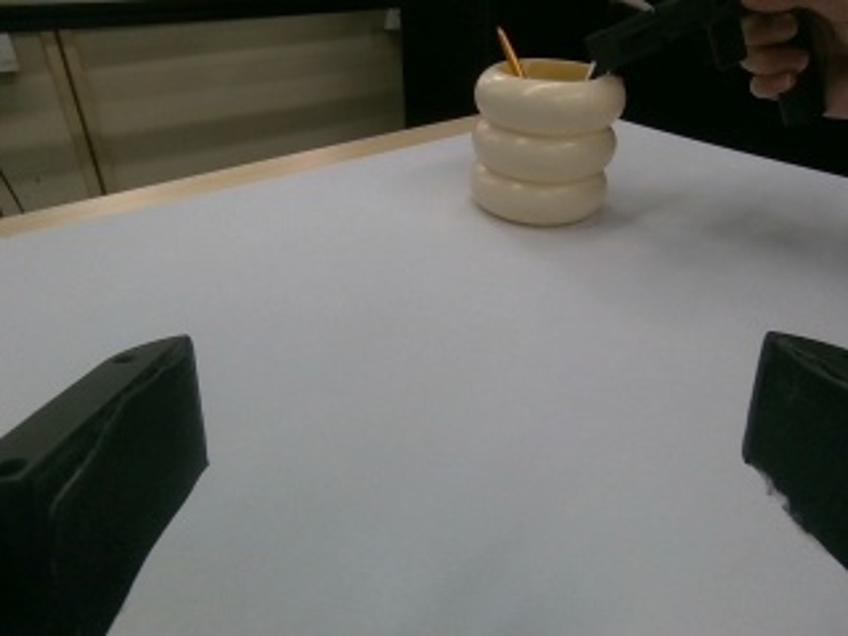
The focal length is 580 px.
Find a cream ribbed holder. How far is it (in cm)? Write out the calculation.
Pixel: (547, 147)
Edges: (472, 137), (615, 146)
Size in the image = √((615 − 472)² + (146 − 137)²) = 143 px
Actual size ≈ 9.9 cm
Distance from the camera = focal length × actual size / size in the image = 580 × 9.9 / 143 = 40.2 cm
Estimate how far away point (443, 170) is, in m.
0.509
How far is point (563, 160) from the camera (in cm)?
38.3
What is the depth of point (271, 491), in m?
0.217
